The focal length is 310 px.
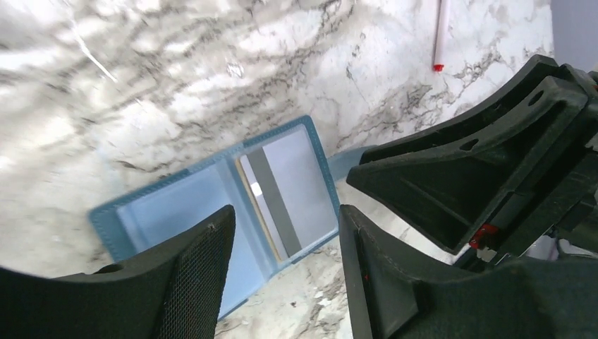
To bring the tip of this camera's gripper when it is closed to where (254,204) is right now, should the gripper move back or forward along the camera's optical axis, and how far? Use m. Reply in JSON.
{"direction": "forward", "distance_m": 0.063}

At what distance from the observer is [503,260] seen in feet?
0.543

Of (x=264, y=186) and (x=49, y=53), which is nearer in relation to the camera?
(x=49, y=53)

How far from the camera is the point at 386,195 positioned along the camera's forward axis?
0.635 feet

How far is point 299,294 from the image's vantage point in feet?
0.821

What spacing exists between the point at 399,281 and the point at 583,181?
121 millimetres

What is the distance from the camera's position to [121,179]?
0.177m

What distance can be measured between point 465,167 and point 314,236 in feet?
0.407

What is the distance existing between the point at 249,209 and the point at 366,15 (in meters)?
0.191

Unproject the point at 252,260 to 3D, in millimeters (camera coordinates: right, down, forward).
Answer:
(-34, 61, 214)

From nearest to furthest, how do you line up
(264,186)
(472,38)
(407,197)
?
(407,197) < (264,186) < (472,38)

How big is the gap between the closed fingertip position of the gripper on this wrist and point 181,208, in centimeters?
7.2

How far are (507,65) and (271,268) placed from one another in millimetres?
389

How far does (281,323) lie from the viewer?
24.3 centimetres

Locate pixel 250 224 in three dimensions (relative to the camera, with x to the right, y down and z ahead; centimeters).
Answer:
(-3.6, 3.6, 21.3)

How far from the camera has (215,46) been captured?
19.8cm

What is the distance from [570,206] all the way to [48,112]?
0.257 meters

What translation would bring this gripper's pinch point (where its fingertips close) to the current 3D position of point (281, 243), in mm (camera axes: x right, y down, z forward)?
(-8, 33, 78)

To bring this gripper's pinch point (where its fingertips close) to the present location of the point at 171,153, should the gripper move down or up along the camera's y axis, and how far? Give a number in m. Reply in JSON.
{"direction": "up", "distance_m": 0.031}

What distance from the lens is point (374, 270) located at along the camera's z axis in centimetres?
8.1

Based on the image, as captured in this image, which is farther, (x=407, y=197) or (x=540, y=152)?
(x=407, y=197)

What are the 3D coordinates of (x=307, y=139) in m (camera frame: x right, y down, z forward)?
(0.005, -0.026, 0.233)

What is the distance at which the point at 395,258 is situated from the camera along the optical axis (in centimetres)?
8.2

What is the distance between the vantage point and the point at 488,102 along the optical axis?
179mm

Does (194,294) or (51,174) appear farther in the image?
(51,174)

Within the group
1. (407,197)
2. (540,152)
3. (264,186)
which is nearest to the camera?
(540,152)

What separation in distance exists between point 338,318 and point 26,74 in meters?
0.278
